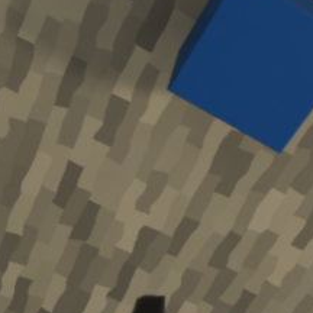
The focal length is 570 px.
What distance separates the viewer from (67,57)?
0.291 metres

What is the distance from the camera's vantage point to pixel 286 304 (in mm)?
347

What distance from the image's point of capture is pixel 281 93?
22.7cm

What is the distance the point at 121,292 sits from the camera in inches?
14.08

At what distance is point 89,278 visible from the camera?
0.356 meters

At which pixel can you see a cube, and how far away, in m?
(261, 54), 0.221 m
